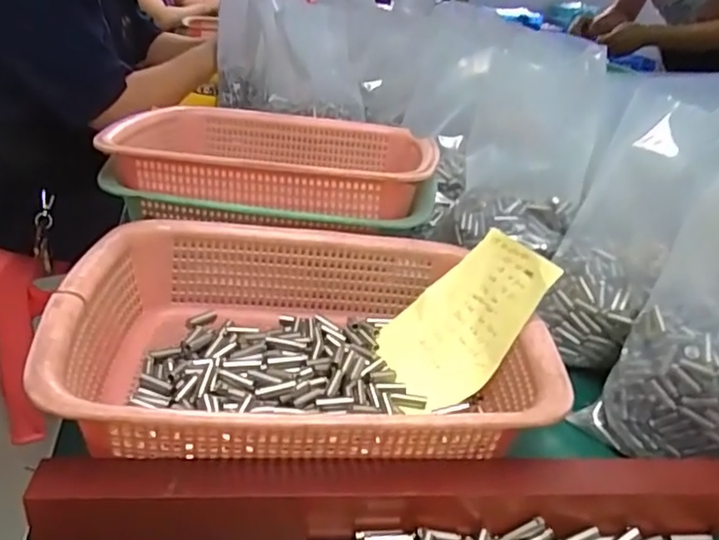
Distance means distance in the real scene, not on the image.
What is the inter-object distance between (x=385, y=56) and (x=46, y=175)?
649 mm

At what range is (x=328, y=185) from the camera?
1.602 ft

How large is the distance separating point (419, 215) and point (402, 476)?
0.252 metres

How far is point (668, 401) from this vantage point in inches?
14.37

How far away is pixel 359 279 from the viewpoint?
0.495 m

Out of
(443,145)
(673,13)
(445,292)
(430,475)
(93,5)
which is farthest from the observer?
(673,13)

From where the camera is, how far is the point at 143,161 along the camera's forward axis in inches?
19.29

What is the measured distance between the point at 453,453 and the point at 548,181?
0.298m

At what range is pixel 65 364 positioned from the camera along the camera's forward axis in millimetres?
309

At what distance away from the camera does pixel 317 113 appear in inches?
27.90

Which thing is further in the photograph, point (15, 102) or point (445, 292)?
point (15, 102)

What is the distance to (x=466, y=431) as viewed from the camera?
327 mm

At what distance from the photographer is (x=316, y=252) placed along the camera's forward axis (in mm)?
479

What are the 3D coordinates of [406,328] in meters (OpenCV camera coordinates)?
(0.037, 0.046, 0.476)

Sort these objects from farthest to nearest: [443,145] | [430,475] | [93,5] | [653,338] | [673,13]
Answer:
[673,13] > [93,5] > [443,145] > [653,338] > [430,475]

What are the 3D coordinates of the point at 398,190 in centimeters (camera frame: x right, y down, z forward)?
(3.2, -6.6, 49.6)

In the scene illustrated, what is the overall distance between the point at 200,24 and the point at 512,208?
1232 mm

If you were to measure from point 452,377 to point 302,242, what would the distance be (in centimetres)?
15.7

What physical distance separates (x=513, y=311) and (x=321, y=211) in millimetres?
186

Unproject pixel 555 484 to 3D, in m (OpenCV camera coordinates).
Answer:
(0.104, 0.114, 0.320)

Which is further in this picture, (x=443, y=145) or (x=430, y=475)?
(x=443, y=145)

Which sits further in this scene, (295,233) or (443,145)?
(443,145)

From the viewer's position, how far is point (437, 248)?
0.493 m
